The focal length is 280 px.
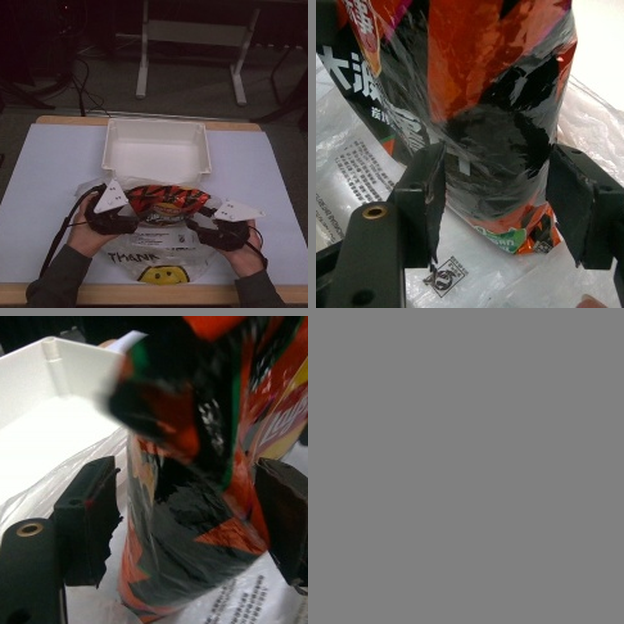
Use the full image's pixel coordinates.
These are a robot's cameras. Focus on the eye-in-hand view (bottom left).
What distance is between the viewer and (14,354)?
34.4 cm

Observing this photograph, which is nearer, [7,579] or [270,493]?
[7,579]

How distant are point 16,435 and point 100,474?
1.028 ft

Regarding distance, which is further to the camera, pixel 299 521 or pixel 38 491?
pixel 38 491

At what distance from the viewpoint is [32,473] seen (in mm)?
308

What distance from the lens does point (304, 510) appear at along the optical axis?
72 millimetres

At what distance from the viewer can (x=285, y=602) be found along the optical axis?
190 millimetres

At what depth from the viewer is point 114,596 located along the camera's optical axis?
204mm

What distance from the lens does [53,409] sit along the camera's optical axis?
39.6 centimetres

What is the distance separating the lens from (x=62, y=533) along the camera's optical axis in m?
0.07

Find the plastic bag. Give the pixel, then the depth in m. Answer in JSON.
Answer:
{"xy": [36, 502], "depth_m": 0.277}

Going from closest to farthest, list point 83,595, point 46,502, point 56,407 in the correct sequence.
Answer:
point 83,595 → point 46,502 → point 56,407

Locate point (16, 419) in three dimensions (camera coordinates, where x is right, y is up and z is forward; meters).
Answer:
(-0.181, 0.067, 0.370)

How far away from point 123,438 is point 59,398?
143mm

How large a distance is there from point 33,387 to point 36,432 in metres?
0.07

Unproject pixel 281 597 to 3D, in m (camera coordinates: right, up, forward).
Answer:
(0.090, -0.090, 0.193)

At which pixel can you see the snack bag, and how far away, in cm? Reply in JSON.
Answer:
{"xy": [208, 458], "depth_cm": 6.3}

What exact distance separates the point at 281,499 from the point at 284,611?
14.5cm

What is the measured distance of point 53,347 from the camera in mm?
371
